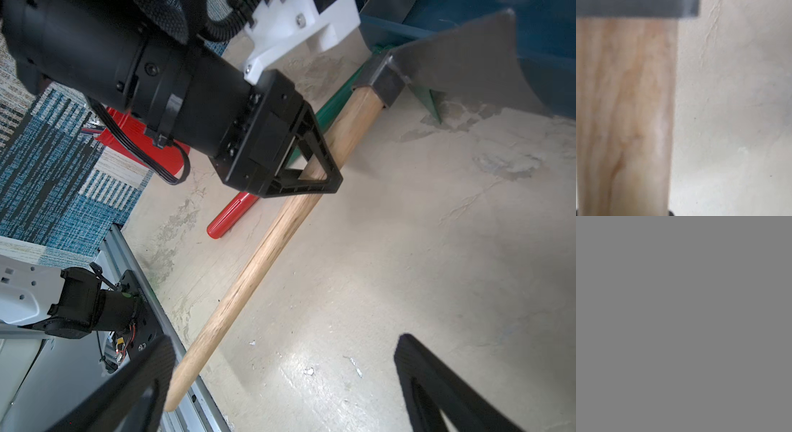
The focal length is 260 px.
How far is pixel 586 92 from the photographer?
50 mm

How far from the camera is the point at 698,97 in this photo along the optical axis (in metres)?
0.189

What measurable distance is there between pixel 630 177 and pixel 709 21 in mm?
138

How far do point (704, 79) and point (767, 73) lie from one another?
5.2cm

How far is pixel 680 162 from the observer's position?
200 mm

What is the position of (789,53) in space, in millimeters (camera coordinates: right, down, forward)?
(75, -39, 213)

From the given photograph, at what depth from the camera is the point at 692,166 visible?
0.205m

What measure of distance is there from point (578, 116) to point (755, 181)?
0.209 meters

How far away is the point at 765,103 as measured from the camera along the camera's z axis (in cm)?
21.8

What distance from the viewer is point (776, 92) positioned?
220 millimetres

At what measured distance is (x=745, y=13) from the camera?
0.606ft

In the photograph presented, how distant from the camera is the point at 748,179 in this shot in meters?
0.236

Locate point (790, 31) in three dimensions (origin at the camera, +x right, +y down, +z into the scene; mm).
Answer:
(74, -53, 207)

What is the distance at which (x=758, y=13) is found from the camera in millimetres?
190

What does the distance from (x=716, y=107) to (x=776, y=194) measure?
105 mm

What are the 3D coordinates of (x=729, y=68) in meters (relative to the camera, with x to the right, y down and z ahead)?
(0.030, -0.027, 0.193)
